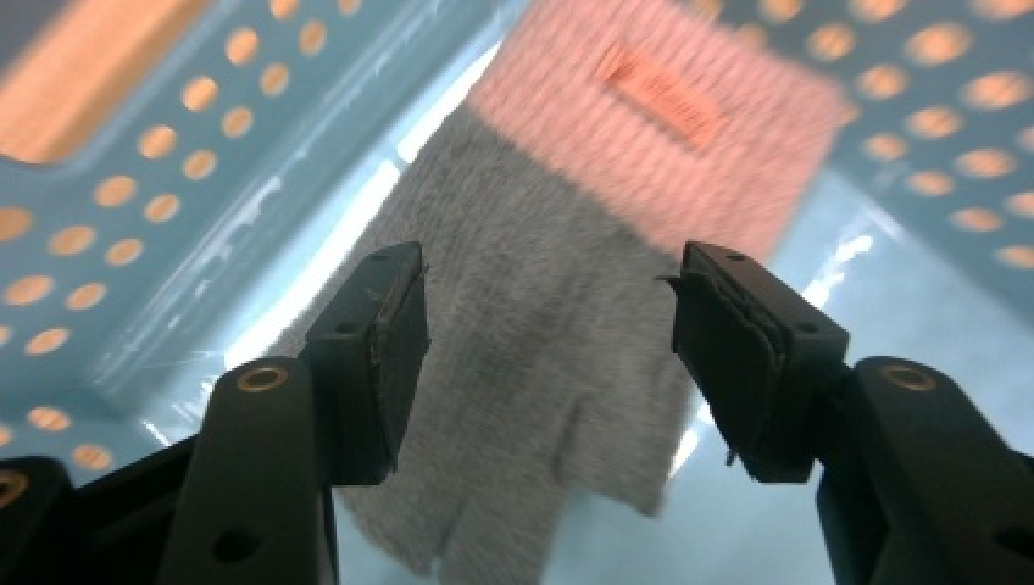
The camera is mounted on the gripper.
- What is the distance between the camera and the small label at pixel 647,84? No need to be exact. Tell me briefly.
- The z-distance from the camera to the small label at pixel 647,84 is 15 cm.
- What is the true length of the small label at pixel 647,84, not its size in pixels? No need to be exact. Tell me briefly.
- At full length, the small label at pixel 647,84 measures close to 4 cm.
